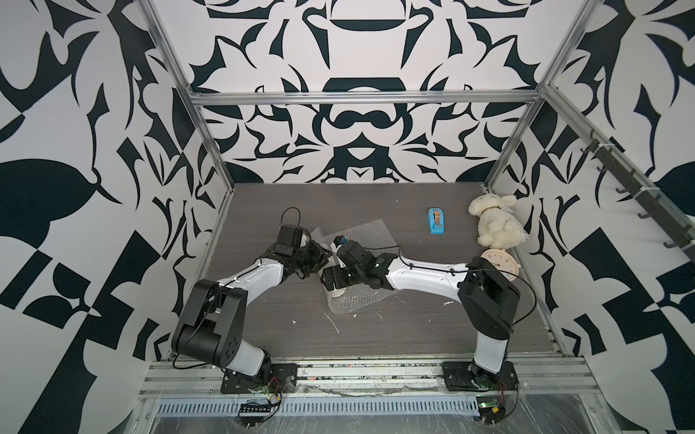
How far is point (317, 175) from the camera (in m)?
1.241
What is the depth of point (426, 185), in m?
1.244
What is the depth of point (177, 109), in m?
0.912
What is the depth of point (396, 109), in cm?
100.7
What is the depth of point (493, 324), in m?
0.471
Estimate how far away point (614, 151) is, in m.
0.682
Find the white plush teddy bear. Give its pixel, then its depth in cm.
(500, 227), 95.6 cm
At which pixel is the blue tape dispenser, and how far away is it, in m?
(436, 216), 1.064 m
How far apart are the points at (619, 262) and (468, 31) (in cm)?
73.9
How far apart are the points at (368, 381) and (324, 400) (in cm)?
12.6
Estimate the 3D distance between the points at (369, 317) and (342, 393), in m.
0.219
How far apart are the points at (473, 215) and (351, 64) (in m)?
0.723
